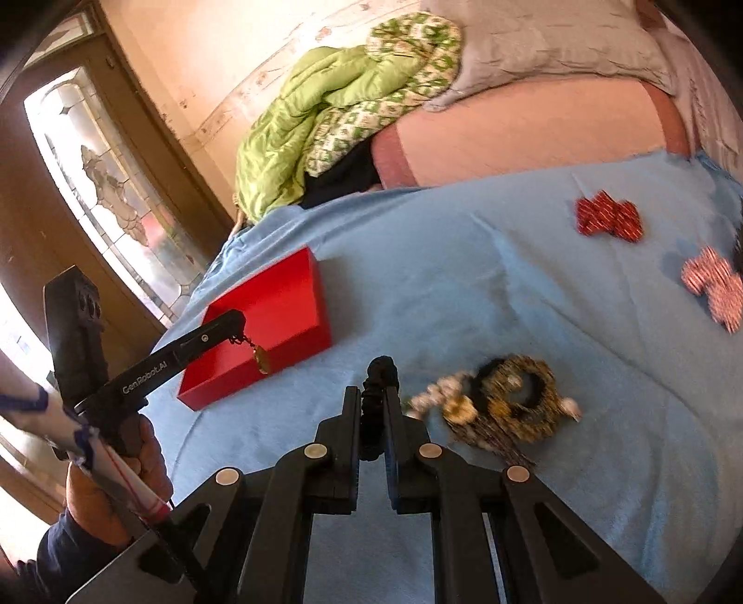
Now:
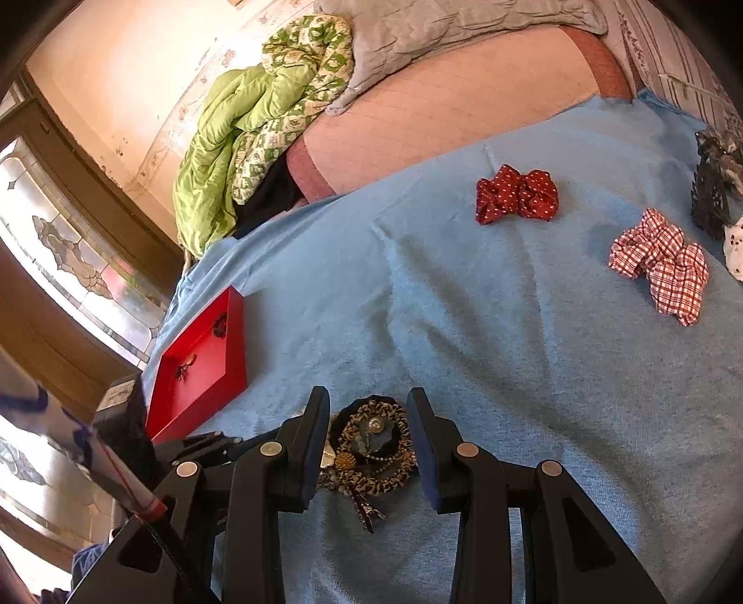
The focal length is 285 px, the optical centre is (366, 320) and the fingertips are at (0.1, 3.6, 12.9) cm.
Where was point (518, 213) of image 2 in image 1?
[612, 231]
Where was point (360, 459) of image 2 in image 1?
[511, 408]
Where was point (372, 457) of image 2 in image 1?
[521, 407]
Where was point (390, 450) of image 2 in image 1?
[531, 404]
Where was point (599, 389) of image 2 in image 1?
[681, 364]
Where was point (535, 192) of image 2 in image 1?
[626, 216]
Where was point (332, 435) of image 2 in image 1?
[472, 389]
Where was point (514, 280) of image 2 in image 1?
[613, 280]
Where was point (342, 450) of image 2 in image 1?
[495, 398]
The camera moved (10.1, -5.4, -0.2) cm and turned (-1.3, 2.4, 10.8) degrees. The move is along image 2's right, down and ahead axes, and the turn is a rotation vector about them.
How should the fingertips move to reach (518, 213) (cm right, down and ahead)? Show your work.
In image 1: (612, 231)
Lens distortion: too large to triangulate
Depth by eye ≈ 23.4 cm
Right of the camera ≈ 14.6 cm
Down from the camera ≈ -10.4 cm
From the fingertips = (right, down, depth) - fingertips = (14.6, -10.4, 23.4) - (0.1, 3.6, 12.9) = (14.5, -14.0, 10.5) cm
Is that point where the fingertips would close? no
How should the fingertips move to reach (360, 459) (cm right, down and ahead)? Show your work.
In image 1: (511, 408)
Lens distortion: too large to triangulate
Depth by eye ≈ 17.2 cm
Right of the camera ≈ -0.4 cm
Down from the camera ≈ 9.2 cm
From the fingertips = (right, down, depth) - fingertips = (-0.4, 9.2, 17.2) - (0.1, 3.6, 12.9) = (-0.5, 5.6, 4.3) cm
Is that point where the fingertips would close? no
